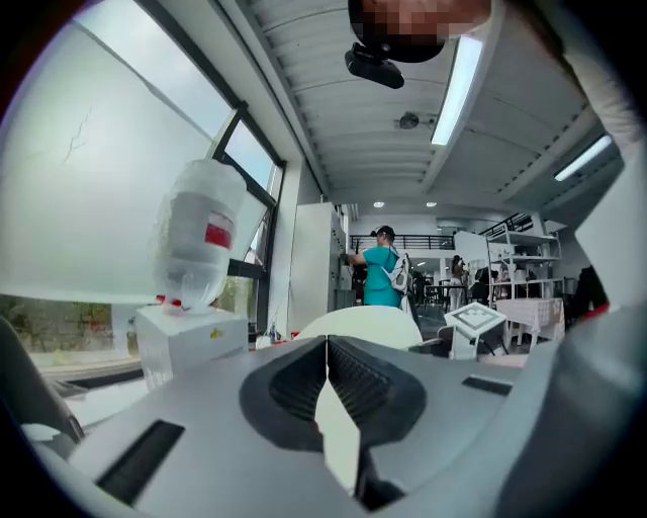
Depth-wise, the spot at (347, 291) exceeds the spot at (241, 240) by 0.53 m.
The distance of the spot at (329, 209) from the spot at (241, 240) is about 0.96 m.
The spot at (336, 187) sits 2.82 m from the camera.
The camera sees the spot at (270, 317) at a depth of 1.50 m.
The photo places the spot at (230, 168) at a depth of 0.42 m.
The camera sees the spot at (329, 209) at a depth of 1.54 m.
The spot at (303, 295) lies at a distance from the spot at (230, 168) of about 1.24 m.
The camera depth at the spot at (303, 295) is 1.46 m.
